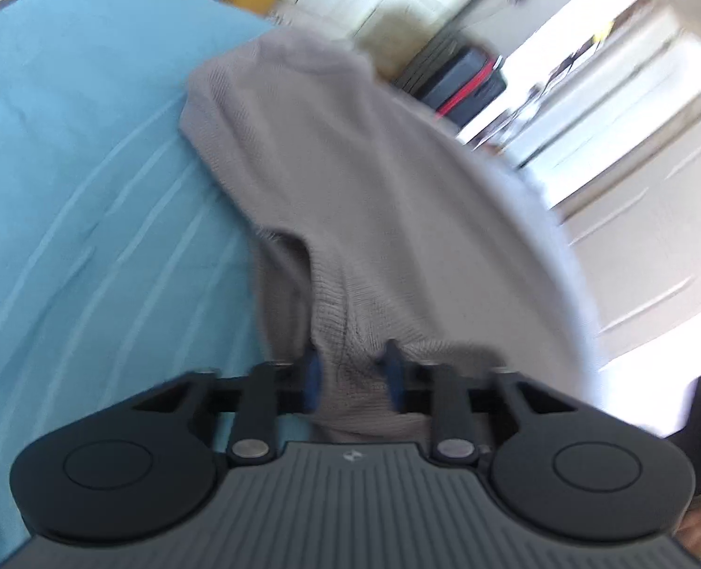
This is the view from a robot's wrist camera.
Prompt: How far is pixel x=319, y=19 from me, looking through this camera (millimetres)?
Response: 1247 millimetres.

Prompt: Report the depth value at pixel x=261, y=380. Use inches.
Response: 3.5 inches.

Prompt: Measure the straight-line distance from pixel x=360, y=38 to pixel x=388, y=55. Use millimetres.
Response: 176 millimetres.

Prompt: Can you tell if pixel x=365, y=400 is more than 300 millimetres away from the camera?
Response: No.

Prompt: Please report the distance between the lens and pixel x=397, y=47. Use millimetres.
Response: 1414 millimetres.

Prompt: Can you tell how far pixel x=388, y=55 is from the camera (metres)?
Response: 1.450 metres.

